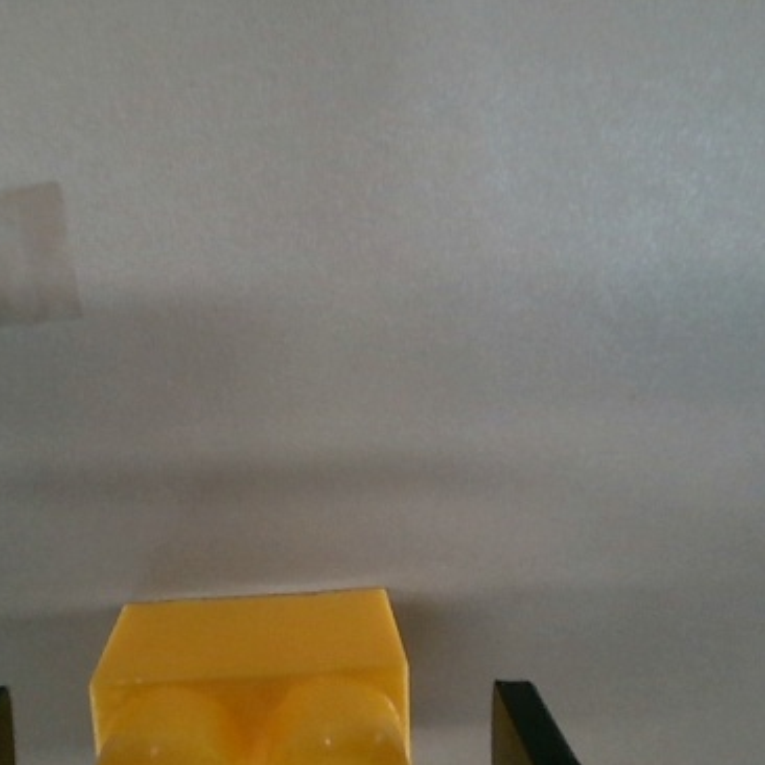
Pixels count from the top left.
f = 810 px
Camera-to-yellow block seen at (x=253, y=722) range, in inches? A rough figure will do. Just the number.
6
